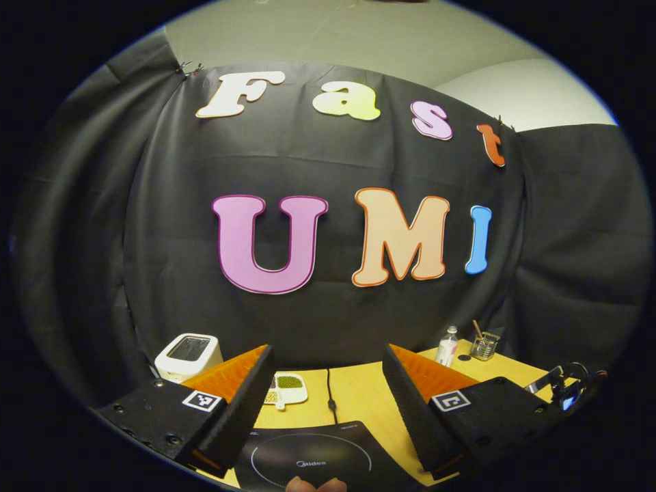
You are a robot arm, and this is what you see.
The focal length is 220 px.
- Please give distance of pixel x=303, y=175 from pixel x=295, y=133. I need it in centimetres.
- 15.2 centimetres
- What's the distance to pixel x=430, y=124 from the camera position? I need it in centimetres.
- 60.7 centimetres
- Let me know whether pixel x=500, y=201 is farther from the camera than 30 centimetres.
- Yep
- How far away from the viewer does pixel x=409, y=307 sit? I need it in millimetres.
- 627 millimetres
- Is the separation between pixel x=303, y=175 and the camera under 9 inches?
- Nope
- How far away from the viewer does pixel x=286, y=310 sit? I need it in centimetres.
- 54.9 centimetres
